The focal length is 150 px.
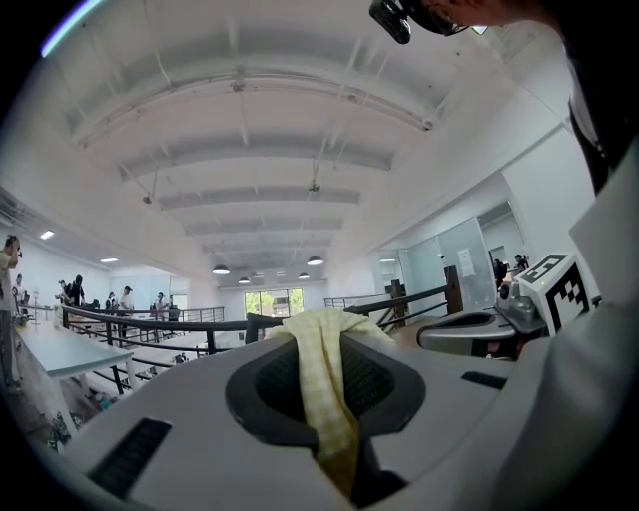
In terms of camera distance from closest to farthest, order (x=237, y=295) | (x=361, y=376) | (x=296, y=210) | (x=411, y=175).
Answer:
(x=361, y=376) < (x=411, y=175) < (x=296, y=210) < (x=237, y=295)

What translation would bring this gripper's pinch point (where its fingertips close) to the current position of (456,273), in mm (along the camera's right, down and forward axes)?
(2098, 223, 1720)

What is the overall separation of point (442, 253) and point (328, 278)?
4009 mm

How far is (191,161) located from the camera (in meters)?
1.809

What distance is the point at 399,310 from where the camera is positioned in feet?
10.796

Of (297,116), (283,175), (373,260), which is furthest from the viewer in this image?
(373,260)

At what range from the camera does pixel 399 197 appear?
266.9 centimetres

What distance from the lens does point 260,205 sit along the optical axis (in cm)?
345.0

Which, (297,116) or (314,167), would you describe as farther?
(314,167)

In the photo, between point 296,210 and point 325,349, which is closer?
point 325,349

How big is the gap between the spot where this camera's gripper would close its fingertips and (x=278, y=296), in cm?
599.1

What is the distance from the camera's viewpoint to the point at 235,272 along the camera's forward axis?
5.692 metres

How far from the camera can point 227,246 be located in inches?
181.59

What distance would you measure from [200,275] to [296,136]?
5.108m

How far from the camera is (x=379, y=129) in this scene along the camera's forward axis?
1903mm

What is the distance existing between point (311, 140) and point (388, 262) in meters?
4.424

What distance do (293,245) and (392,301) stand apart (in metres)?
4.303

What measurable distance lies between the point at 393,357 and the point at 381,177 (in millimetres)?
3719

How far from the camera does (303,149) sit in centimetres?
227.2

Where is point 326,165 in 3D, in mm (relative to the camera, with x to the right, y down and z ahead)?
(146, -1736, 2614)

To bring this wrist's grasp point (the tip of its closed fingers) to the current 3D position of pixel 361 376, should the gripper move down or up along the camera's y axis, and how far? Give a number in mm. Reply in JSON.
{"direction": "down", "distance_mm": 21}

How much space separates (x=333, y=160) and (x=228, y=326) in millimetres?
2948

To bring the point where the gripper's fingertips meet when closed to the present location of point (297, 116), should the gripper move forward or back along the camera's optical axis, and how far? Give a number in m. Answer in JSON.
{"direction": "forward", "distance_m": 1.555}

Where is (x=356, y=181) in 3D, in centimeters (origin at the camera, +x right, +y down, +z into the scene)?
(84.6, -168.9, 313.1)

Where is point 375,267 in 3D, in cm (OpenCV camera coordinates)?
(176.1, 37.4, 451.1)

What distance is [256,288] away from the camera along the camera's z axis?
5.663 m
